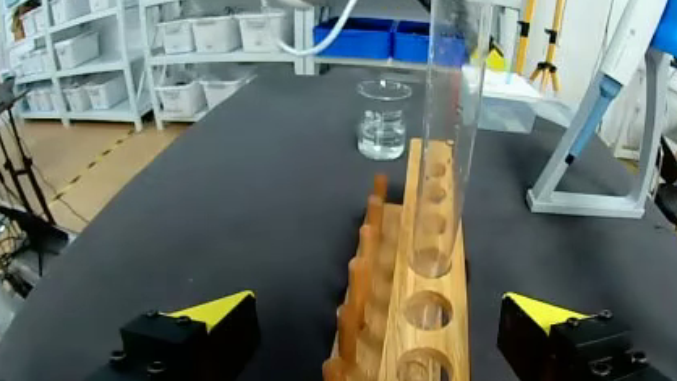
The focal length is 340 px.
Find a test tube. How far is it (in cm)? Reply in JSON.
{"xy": [462, 13], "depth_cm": 9.9}
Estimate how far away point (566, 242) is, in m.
0.301
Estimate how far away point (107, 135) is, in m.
2.073
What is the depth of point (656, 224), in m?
0.325
